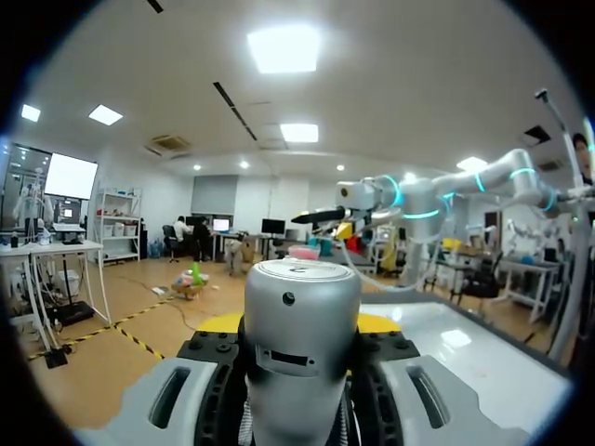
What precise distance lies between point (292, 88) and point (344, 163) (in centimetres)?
250.1

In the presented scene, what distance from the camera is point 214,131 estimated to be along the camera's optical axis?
292.3 cm

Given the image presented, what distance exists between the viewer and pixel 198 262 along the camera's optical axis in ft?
13.76

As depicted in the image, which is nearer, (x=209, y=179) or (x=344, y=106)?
(x=344, y=106)

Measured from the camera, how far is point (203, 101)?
2.03 meters

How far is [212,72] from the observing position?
1.49 meters

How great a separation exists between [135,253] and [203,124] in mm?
3249

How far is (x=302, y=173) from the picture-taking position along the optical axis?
15.926ft

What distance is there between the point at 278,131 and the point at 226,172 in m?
2.34

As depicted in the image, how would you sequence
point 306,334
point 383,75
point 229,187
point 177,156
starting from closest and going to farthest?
point 306,334, point 383,75, point 177,156, point 229,187

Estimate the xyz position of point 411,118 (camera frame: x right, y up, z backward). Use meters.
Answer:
(1.557, 1.584, -2.163)

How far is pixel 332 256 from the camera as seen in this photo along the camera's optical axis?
184.0cm

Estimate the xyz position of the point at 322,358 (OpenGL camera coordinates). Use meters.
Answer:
(0.008, -0.051, -0.066)

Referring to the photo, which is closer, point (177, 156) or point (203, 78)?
point (203, 78)

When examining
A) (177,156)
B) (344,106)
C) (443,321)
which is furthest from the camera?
(177,156)

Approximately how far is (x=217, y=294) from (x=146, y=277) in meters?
1.39

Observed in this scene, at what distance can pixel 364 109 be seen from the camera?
2.21 m

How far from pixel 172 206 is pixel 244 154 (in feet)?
8.41

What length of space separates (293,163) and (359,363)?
459.2cm

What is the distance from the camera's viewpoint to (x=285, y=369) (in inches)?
2.55

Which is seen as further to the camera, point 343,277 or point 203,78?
point 203,78

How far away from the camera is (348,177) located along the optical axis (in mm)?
4914

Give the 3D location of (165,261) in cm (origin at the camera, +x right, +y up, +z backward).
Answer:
(-319.3, -74.9, -375.2)
